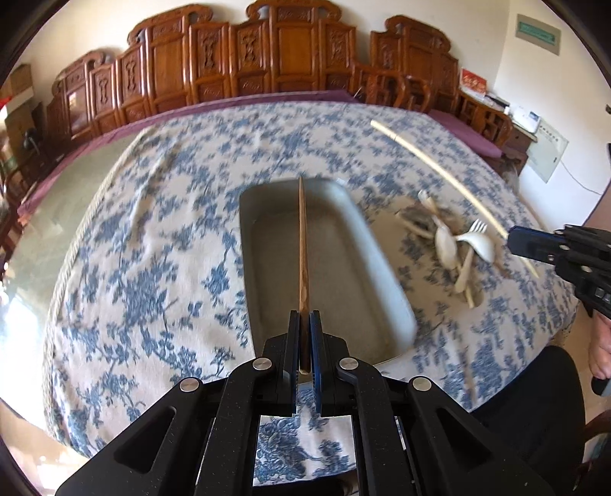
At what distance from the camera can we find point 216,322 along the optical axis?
21.0 cm

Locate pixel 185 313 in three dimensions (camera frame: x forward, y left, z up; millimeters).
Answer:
(213, 122, -54)

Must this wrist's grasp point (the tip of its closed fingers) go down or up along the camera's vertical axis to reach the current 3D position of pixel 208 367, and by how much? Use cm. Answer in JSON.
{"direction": "down", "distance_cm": 6.3}

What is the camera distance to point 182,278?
23.6 centimetres

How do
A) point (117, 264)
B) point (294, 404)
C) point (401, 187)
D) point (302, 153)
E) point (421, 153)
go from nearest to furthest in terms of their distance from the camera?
point (294, 404) < point (117, 264) < point (401, 187) < point (302, 153) < point (421, 153)

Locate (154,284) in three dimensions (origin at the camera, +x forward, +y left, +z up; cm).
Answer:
(22.9, 17.3, -2.8)

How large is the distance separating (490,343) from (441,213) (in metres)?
0.21

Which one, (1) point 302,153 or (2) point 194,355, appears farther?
(1) point 302,153

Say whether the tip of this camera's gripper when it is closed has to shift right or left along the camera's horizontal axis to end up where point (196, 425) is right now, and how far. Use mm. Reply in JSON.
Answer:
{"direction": "left", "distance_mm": 34}

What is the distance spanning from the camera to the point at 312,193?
0.28 m

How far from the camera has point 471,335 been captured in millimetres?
208

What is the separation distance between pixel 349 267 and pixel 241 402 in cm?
21.0

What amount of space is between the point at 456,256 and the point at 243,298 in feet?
0.86

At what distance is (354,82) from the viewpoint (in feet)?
3.34

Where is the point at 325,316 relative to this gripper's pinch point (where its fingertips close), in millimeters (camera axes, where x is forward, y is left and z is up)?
(90, -20, -20)

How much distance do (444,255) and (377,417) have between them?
0.864ft

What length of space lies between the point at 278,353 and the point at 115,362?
21.5 cm

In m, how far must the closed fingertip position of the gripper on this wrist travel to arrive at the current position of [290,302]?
0.10

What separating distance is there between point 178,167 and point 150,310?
11.32 inches

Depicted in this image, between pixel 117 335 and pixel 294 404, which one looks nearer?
pixel 294 404

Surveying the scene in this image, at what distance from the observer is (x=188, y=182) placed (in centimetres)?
34.1

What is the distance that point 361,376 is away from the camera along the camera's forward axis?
0.235 ft

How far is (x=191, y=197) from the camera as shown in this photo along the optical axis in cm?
31.9

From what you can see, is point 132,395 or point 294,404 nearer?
point 294,404

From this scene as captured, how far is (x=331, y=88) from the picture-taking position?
1073 millimetres

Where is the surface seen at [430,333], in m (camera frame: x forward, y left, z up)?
(0.212, -0.131, -0.077)

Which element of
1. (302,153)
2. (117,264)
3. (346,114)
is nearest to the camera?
(117,264)
